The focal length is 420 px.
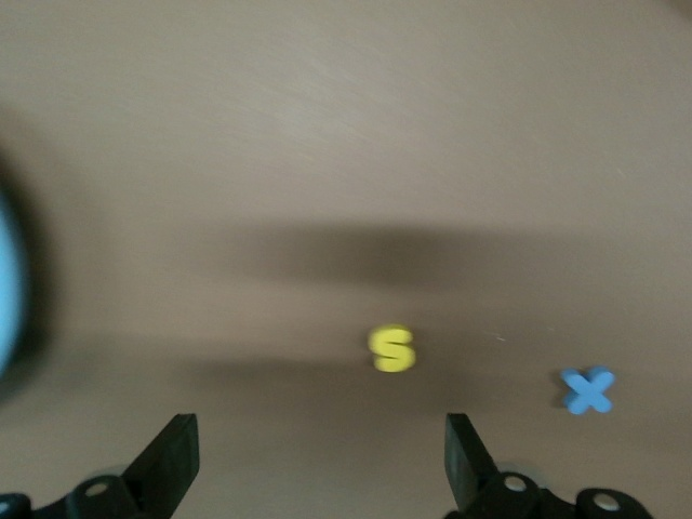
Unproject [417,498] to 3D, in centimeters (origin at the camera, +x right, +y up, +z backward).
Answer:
(4.1, -14.1, -24.9)

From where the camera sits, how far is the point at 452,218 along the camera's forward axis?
0.703 feet

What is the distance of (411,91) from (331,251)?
0.289 ft

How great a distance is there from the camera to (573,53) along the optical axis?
0.646ft

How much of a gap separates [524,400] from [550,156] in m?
0.133

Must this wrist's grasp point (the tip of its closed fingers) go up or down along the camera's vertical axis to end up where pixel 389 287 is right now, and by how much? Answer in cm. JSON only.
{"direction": "up", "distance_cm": 5.0}

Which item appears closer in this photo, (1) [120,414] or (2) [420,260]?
(2) [420,260]

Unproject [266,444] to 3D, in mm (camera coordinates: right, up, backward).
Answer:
(-48, -106, -244)

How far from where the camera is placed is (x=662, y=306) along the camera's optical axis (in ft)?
0.726

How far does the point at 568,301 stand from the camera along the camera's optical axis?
22.2cm

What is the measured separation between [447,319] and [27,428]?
0.826 ft

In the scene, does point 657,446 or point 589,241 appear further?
point 657,446

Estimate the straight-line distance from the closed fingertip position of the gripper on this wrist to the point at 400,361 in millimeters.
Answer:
72

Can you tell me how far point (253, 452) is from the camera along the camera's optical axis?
24.5 centimetres

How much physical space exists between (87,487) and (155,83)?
178 millimetres

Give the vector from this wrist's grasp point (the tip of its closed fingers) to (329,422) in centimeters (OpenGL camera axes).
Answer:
(-0.1, -2.8, -7.6)

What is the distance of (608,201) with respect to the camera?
21.1 centimetres

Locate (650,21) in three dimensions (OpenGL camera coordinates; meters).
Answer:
(0.140, 0.113, -0.194)

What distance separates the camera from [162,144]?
0.688 feet

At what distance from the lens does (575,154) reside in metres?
0.206

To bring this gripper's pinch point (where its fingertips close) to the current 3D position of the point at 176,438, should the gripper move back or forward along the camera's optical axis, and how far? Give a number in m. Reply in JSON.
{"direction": "back", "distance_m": 0.033}

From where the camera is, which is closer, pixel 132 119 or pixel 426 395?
pixel 132 119

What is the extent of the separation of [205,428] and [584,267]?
0.748 ft

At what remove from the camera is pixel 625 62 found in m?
0.197

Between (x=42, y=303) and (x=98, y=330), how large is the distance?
0.033 metres
